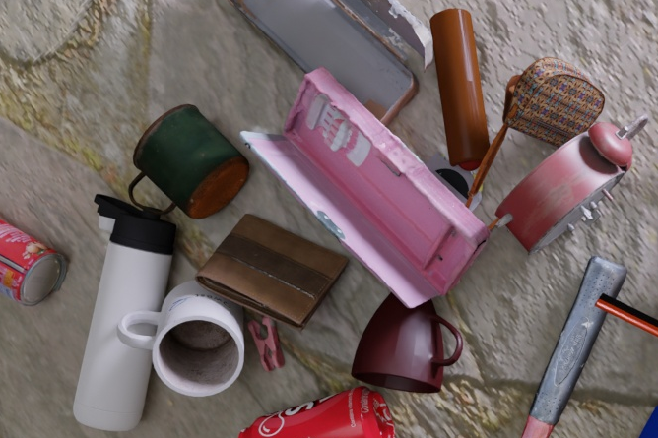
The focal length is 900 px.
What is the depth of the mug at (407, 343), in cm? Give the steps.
Edge pixels: (357, 345), (463, 344)
Real size across the view ≈ 10.0 cm
Size in pixels = √((463 - 357)² + (345 - 344)²) = 106 px
Distance from the camera = focal length · real size / size in pixels = 900 · 10.0 / 106 = 84.9 cm
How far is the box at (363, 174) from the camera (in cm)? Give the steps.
Edge pixels: (288, 112), (458, 281)
Real size across the view ≈ 22.1 cm
Size in pixels = √((458 - 288)² + (281 - 112)²) = 240 px
Distance from the camera = focal length · real size / size in pixels = 900 · 22.1 / 240 = 82.9 cm
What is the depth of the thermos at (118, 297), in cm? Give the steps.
Edge pixels: (137, 206), (111, 430)
Real size across the view ≈ 23.5 cm
Size in pixels = √((137 - 111)² + (430 - 206)²) = 226 px
Distance from the camera = focal length · real size / size in pixels = 900 · 23.5 / 226 = 93.6 cm
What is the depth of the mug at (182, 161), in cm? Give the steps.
Edge pixels: (131, 201), (211, 122)
Real size across the view ≈ 11.1 cm
Size in pixels = √((211 - 131)² + (201 - 122)²) = 112 px
Distance from the camera = focal length · real size / size in pixels = 900 · 11.1 / 112 = 89.2 cm
